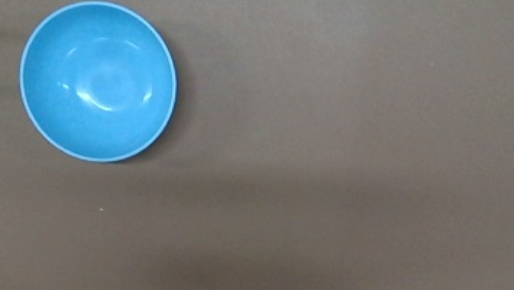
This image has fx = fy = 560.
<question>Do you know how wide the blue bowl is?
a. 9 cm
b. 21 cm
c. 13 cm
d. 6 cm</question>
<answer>c</answer>
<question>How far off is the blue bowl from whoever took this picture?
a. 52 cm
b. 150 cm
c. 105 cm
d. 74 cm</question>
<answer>a</answer>
